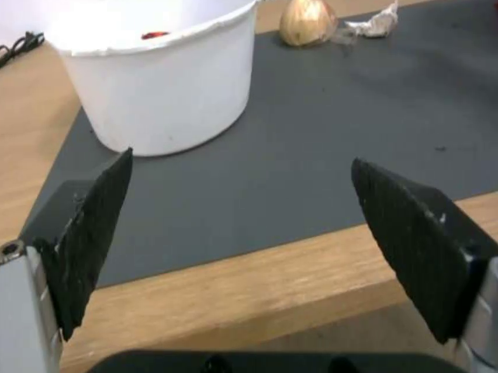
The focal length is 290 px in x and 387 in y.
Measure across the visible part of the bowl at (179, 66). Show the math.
Real size ≈ 16.8 cm
Edge pixels: (75, 88), (252, 52)
Size in the image = √((252 - 75)² + (88 - 52)²) = 181 px
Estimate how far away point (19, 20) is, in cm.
68.5
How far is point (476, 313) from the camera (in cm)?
7.2
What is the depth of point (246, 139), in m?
0.276
